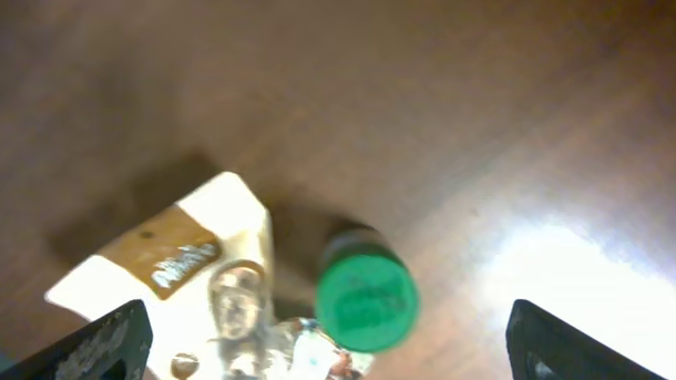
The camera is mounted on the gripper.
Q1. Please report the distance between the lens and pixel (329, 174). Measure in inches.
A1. approximately 11.9 inches

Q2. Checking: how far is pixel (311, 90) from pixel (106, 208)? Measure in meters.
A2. approximately 0.204 meters

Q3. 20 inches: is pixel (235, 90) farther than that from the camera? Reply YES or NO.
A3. NO

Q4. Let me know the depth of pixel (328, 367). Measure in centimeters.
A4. approximately 29.2 centimeters

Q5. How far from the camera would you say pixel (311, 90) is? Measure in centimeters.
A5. approximately 29.4 centimeters

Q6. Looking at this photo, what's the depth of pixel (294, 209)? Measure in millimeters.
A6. approximately 305 millimeters

